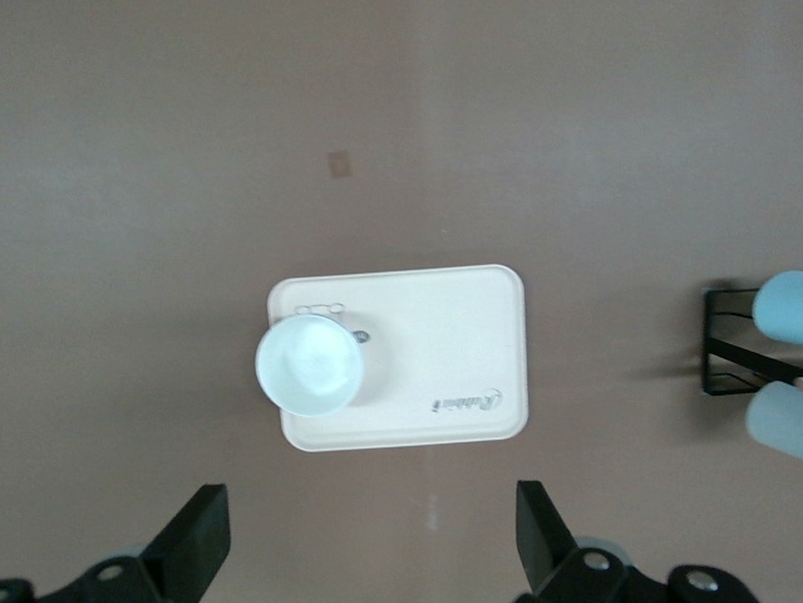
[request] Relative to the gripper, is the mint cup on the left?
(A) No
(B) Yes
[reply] B
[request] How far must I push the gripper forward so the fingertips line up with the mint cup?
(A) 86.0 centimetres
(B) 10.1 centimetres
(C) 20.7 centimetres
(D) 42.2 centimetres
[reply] D
